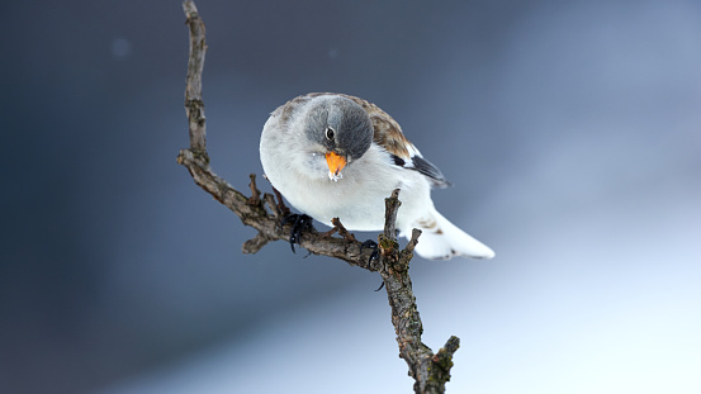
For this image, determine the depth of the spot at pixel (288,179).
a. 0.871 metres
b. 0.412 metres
b.
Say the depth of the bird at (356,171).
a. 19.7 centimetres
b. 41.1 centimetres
b.
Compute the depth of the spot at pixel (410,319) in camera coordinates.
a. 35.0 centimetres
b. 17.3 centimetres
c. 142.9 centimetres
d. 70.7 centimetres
a.
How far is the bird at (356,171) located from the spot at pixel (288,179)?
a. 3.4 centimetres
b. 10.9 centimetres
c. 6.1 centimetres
a.
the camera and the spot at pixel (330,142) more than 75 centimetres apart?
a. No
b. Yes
a.
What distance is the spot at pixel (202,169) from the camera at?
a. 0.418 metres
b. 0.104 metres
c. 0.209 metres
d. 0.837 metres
a.
